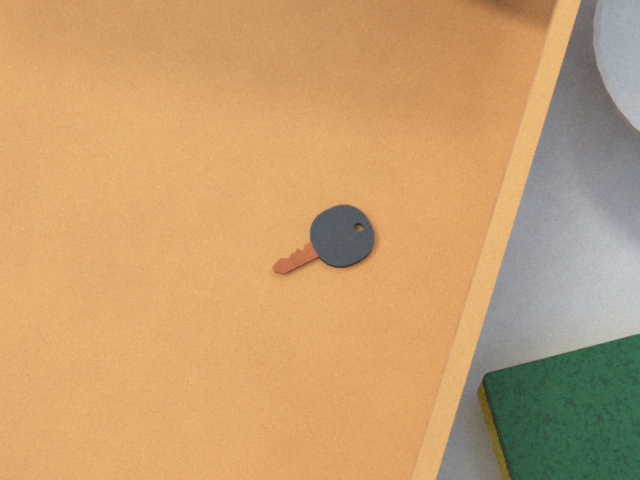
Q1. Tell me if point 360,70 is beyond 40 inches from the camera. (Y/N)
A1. N

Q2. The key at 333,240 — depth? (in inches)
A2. Close to 27.3 inches.

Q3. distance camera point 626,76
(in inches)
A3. Maybe 28.0 inches.

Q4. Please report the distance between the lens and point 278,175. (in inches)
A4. Around 27.8 inches.

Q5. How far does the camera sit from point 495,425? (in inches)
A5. Its depth is about 25.5 inches.

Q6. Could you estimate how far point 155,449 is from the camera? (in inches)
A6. Its depth is about 26.3 inches.

